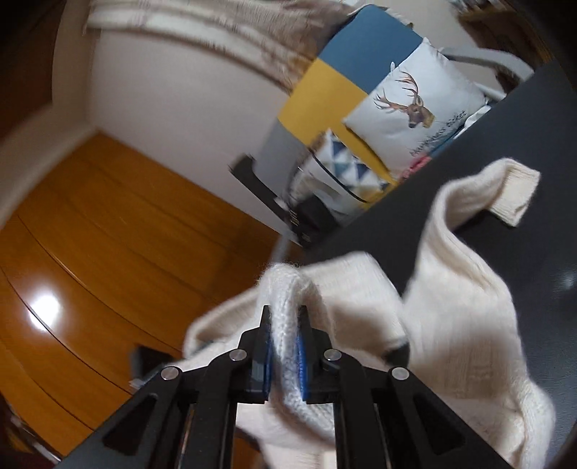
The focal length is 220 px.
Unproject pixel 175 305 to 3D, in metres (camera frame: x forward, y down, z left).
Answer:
(1.220, 0.326, 0.674)

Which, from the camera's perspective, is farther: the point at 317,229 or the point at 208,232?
the point at 208,232

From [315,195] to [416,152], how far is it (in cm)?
49.0

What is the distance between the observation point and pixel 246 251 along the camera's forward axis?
1633 mm

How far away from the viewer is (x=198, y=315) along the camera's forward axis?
1.259 meters

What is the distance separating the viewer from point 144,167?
1.506m

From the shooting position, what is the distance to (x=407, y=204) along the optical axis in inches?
13.12

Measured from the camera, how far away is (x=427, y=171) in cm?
31.2

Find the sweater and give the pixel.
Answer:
(466, 325)

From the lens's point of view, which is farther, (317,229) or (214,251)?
(214,251)

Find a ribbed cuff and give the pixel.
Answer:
(512, 191)

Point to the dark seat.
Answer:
[540, 126]

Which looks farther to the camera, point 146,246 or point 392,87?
point 146,246

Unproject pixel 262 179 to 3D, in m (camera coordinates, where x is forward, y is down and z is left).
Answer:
(1.261, -0.427, 0.133)

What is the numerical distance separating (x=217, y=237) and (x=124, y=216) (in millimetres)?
729

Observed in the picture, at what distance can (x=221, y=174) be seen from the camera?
157.1 cm

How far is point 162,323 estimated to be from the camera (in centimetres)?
113.1

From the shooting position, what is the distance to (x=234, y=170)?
135.6cm

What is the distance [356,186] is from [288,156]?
0.401m

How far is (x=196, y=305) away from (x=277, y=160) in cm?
98.2
